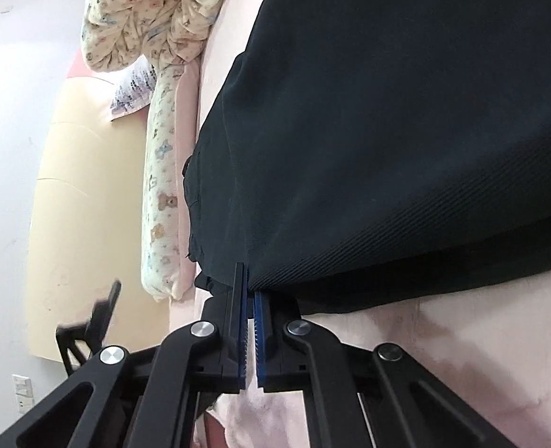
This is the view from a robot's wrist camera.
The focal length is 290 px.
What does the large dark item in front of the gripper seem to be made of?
Ribbed or knitted fabric

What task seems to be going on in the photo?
The gripper seems to be handling a dark piece of clothing, perhaps to fold or straighten it.

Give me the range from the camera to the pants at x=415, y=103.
8.8 cm.

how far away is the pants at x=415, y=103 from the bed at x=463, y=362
I'd say 9.1 cm.

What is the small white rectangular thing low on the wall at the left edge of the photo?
It looks like an electrical wall outlet.

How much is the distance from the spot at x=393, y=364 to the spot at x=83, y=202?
Around 110.8 cm, point to point.

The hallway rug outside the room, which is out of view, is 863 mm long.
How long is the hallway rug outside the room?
863 mm

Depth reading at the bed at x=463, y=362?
Roughly 7.4 cm from the viewpoint.

